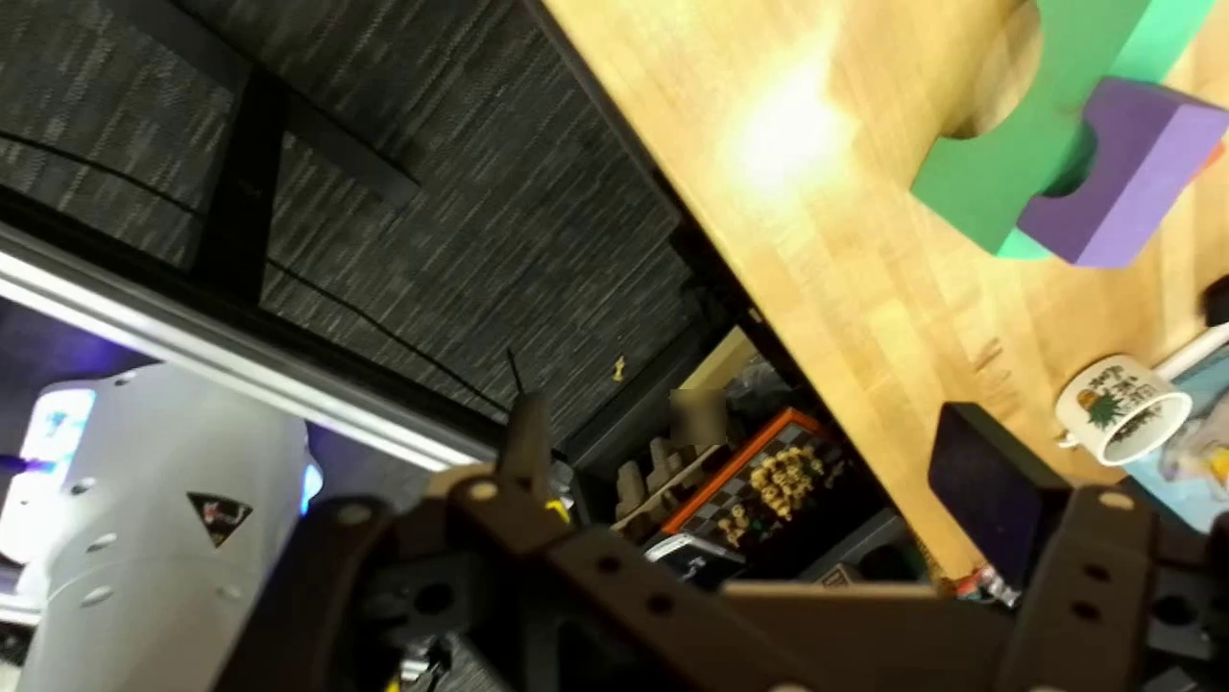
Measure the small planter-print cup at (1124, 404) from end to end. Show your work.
True size ≈ 8.5 cm
Opposite edges: (1091, 454), (1149, 368)
Apparent size = sqrt((1149 - 1091)^2 + (454 - 368)^2) = 104 px
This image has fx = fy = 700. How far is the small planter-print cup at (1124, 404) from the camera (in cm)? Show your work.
Depth = focal length * true size / apparent size = 700 * 8.5 / 104 = 57.2 cm
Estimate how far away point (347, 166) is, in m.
1.267
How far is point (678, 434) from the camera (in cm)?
180.2
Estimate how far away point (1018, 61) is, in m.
0.390
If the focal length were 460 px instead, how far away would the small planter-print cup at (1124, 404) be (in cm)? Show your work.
Depth = focal length * true size / apparent size = 460 * 8.5 / 104 = 37.6 cm
